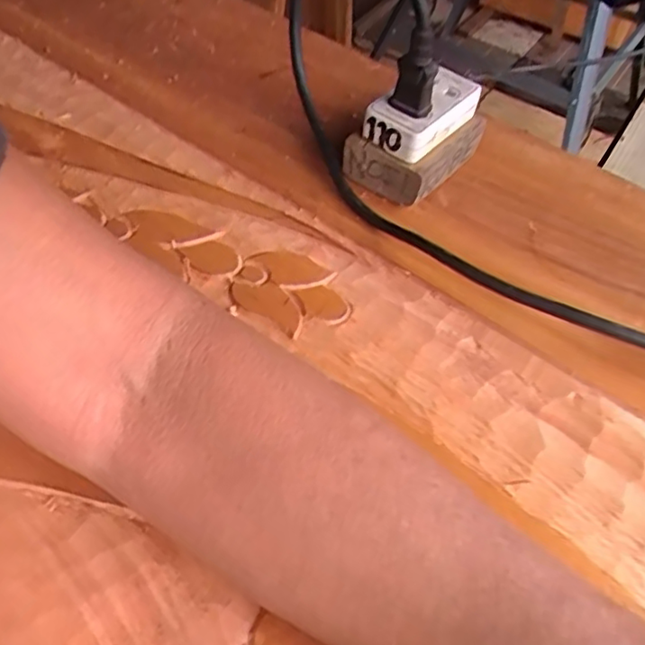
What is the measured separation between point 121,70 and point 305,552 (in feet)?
1.331

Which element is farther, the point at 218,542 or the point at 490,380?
the point at 490,380

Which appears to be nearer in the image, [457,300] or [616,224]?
[457,300]

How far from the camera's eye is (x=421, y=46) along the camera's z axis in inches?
12.96

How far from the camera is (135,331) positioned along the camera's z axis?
0.220 metres

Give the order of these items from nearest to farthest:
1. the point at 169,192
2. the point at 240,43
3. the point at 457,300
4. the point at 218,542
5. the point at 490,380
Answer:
1. the point at 218,542
2. the point at 490,380
3. the point at 457,300
4. the point at 169,192
5. the point at 240,43

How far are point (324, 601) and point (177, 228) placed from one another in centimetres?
24.5

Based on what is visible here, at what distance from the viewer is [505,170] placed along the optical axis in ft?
1.396

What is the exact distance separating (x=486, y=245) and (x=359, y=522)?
0.750 ft

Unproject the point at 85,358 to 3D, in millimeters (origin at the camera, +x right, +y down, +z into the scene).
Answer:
(-83, 13, 214)

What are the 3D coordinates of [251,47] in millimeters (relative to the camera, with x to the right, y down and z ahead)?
(-58, -226, 499)

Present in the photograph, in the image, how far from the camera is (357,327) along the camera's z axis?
33.9cm

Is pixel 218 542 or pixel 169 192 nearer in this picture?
pixel 218 542

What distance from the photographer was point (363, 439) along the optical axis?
0.715 ft

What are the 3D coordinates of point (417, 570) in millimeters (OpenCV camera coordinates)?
(32, 82, 202)

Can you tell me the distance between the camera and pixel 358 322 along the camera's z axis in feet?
1.117

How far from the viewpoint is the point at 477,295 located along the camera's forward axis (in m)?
0.345

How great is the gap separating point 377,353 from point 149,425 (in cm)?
14.4

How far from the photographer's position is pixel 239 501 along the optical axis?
21.4 cm

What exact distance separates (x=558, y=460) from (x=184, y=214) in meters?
0.261

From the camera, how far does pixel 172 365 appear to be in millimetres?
224

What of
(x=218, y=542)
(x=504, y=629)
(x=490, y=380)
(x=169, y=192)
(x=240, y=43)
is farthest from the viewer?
(x=240, y=43)

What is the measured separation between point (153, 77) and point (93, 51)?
0.188ft
